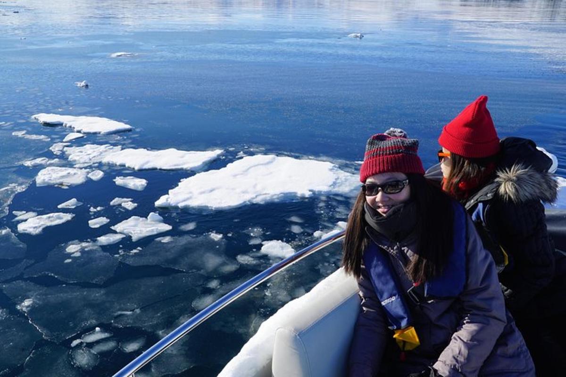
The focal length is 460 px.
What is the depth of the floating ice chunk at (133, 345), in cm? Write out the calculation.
Edge pixels: (121, 348), (145, 340)
Real size ≈ 17.8 cm
Size in the image = √((145 − 121)² + (348 − 340)²) = 25 px
Depth = focal length × real size / size in the image = 460 × 17.8 / 25 = 327.5 cm
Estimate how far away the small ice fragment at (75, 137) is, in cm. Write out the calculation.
Edge pixels: (62, 140), (83, 134)
Real size ≈ 35.4 cm
Size in the image = √((83 − 62)² + (140 − 134)²) = 22 px
Depth = focal length × real size / size in the image = 460 × 35.4 / 22 = 740.2 cm
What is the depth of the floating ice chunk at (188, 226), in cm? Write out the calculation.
Edge pixels: (179, 229), (196, 224)
Real size ≈ 17.7 cm
Size in the image = √((196 − 179)² + (229 − 224)²) = 18 px
Depth = focal length × real size / size in the image = 460 × 17.7 / 18 = 452.3 cm
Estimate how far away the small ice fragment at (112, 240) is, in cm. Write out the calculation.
Edge pixels: (95, 242), (125, 236)
Real size ≈ 29.2 cm
Size in the image = √((125 − 95)² + (242 − 236)²) = 31 px
Depth = focal length × real size / size in the image = 460 × 29.2 / 31 = 433.3 cm
